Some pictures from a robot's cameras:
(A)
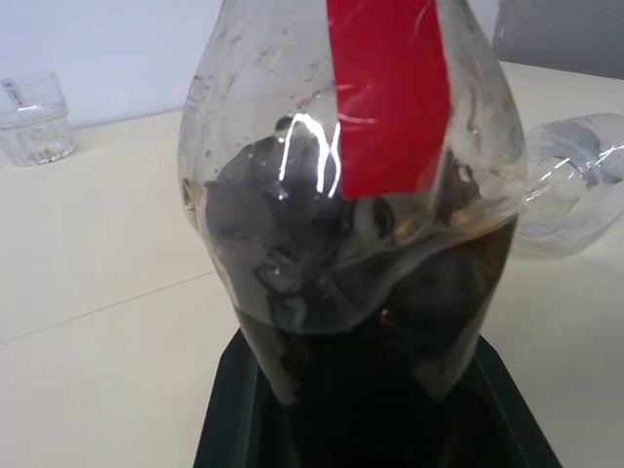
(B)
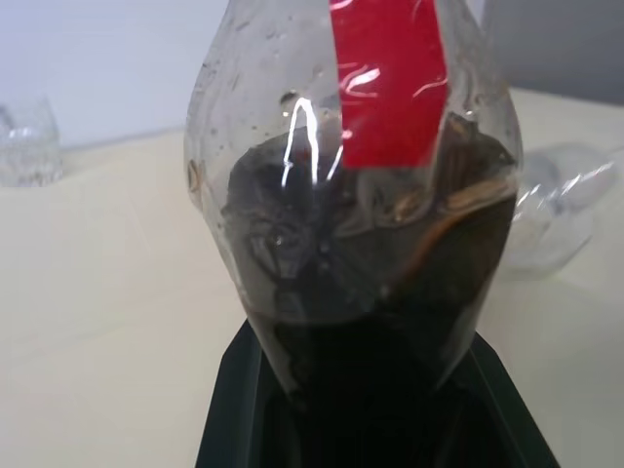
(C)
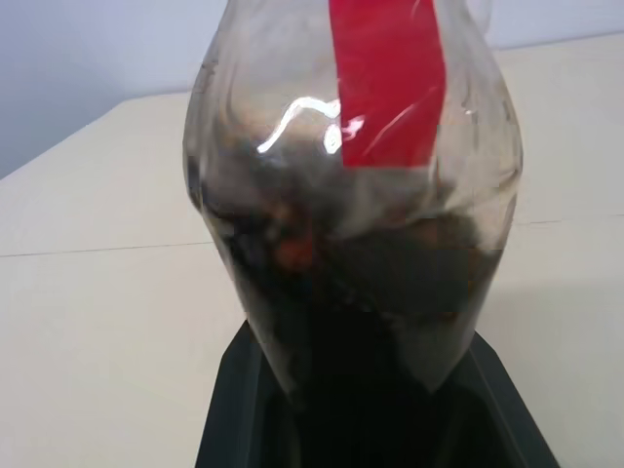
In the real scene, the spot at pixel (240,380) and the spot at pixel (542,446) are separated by five centimetres, point to point.
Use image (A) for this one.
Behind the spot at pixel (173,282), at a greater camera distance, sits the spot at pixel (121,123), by twenty-eight centimetres.
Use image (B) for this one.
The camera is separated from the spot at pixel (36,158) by forty centimetres.
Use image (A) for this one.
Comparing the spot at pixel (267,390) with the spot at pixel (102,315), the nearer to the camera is the spot at pixel (267,390).
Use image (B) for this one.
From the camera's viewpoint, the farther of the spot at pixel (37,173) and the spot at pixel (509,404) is the spot at pixel (37,173).
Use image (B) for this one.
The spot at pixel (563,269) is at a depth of twenty-four centimetres.
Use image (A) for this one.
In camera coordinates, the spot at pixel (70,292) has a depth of twenty-two centimetres.
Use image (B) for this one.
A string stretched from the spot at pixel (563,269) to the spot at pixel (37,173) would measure forty-nine centimetres.
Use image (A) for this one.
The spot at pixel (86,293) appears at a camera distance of twenty-two centimetres.
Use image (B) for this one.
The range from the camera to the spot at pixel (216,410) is six centimetres.
